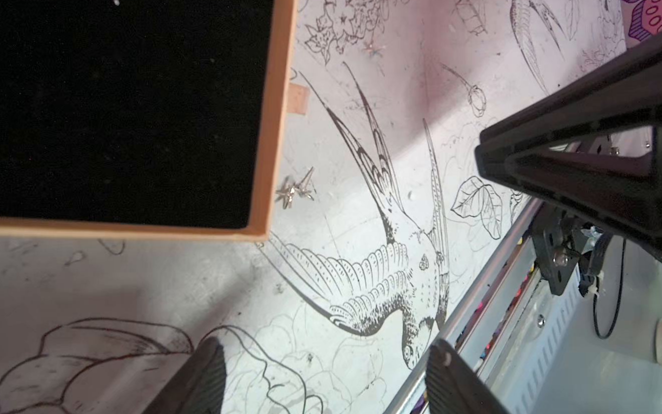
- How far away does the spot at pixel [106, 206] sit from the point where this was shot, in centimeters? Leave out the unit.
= 8.4
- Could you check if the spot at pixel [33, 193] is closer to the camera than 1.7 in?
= No
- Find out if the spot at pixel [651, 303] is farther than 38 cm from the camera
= Yes
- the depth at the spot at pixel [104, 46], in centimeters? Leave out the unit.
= 7.9
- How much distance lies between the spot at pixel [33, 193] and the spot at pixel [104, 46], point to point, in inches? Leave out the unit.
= 1.4
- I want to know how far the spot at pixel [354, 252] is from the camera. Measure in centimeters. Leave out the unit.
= 16.6
